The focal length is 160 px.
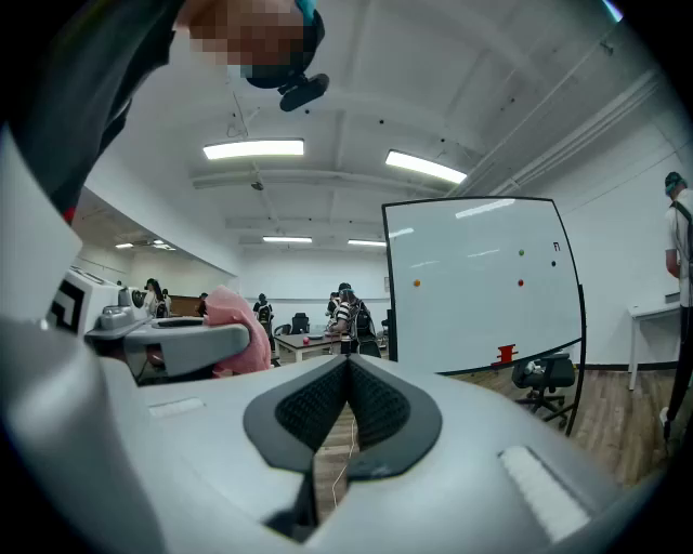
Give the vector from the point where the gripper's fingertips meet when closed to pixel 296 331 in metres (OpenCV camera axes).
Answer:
(-1.552, 1.630, 4.493)

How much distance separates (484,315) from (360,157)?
2.963 meters

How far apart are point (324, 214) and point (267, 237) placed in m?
1.516

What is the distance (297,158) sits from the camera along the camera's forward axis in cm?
245.0

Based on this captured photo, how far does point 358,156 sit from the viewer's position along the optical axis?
2.475m

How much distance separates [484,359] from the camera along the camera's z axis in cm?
59.2

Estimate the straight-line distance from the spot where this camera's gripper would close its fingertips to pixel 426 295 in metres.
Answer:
0.718

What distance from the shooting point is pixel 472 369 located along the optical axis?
0.596m

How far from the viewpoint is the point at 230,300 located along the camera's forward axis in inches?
5.27

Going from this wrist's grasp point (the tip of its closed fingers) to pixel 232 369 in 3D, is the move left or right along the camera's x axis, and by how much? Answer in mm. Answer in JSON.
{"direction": "left", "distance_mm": 102}

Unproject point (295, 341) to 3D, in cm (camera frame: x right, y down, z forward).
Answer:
(-66.1, 82.0, 188.8)

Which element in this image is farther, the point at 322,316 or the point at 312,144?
the point at 322,316

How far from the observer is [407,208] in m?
0.817

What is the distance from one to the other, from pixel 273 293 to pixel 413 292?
491.1 centimetres

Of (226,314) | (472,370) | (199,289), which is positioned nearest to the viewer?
(226,314)

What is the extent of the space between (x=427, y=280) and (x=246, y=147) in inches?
85.33

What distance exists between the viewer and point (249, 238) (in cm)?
463.3

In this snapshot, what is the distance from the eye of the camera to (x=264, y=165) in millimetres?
2475

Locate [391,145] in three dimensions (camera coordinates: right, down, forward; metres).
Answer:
(0.712, -2.156, 2.238)

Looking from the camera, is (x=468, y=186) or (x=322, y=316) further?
(x=322, y=316)

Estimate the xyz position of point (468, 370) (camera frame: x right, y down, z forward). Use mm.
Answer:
(566, 451, 602)

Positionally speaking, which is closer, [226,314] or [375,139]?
[226,314]

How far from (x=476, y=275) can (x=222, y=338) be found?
938 mm

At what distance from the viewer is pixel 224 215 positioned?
356.9cm

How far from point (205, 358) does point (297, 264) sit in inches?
207.63

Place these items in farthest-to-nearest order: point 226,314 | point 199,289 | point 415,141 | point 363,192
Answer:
point 199,289 → point 363,192 → point 415,141 → point 226,314

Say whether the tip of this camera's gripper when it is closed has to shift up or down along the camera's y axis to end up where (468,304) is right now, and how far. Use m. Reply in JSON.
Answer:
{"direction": "down", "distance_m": 0.086}
